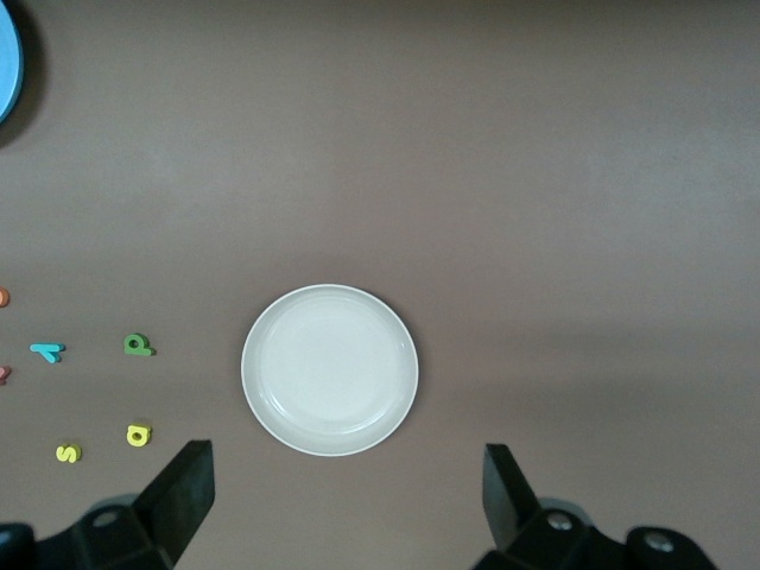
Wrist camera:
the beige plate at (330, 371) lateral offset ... Left 46 mm
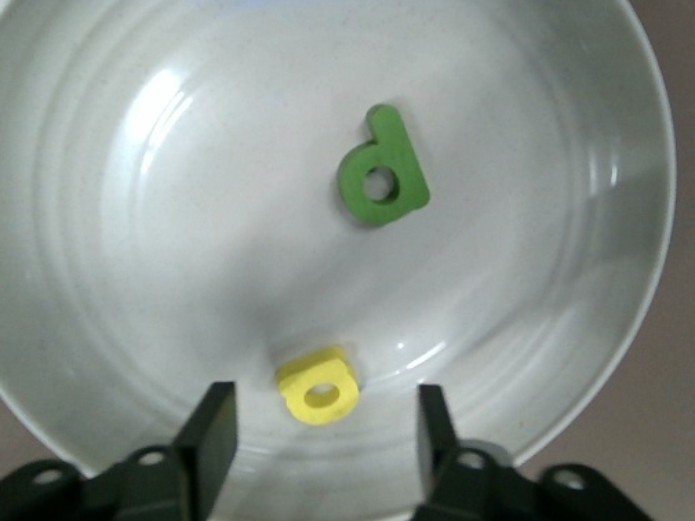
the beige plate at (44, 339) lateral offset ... Left 81 mm
